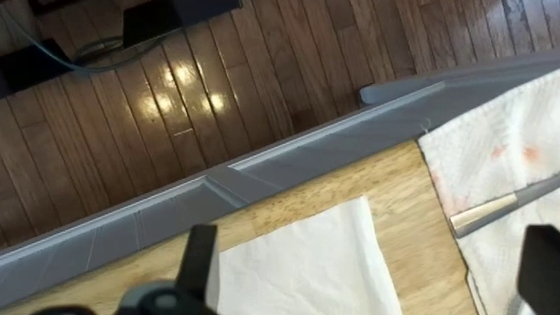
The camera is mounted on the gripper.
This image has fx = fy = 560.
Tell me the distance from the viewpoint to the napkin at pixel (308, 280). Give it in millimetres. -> about 421 millimetres
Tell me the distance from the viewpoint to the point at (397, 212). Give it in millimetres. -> about 437 millimetres
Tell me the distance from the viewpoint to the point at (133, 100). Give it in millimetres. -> about 1271 millimetres
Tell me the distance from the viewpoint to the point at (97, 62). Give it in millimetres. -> about 1243 millimetres
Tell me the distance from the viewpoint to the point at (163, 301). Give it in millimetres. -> about 113 millimetres
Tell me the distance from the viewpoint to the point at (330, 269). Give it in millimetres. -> about 426 millimetres
